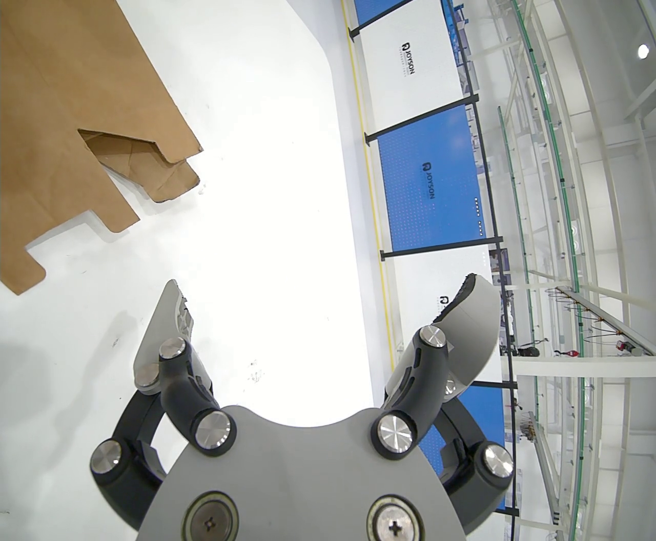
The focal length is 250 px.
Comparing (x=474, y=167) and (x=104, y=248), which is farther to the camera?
(x=474, y=167)

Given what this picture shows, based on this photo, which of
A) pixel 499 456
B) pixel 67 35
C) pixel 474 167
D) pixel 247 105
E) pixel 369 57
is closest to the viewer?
pixel 499 456

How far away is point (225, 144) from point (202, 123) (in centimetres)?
2.8

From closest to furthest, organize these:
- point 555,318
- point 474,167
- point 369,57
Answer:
point 474,167 → point 369,57 → point 555,318

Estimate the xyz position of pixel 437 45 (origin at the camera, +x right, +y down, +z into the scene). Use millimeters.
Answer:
(1367, -2311, 2285)

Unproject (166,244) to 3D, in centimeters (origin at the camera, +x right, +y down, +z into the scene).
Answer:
(-11.3, -2.1, 20.1)

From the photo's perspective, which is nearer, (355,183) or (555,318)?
(355,183)

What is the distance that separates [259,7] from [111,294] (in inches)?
16.90

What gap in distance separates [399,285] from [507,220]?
2.76 metres

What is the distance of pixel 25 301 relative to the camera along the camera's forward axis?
133 mm

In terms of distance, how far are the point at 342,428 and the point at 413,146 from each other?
309.6cm

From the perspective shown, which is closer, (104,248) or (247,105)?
(104,248)

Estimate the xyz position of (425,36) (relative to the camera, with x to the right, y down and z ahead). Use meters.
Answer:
(1.265, -2.468, 2.337)

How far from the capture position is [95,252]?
0.16 m

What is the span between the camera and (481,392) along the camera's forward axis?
94.68 inches

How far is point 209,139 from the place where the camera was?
243 mm

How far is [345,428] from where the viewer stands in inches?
2.43

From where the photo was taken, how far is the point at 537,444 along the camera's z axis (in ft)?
12.33

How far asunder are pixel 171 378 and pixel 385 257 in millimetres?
2966

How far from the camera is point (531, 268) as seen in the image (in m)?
3.93

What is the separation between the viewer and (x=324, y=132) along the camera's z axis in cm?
44.6

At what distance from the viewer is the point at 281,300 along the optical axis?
1.000 feet

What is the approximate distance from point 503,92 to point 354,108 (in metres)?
3.14
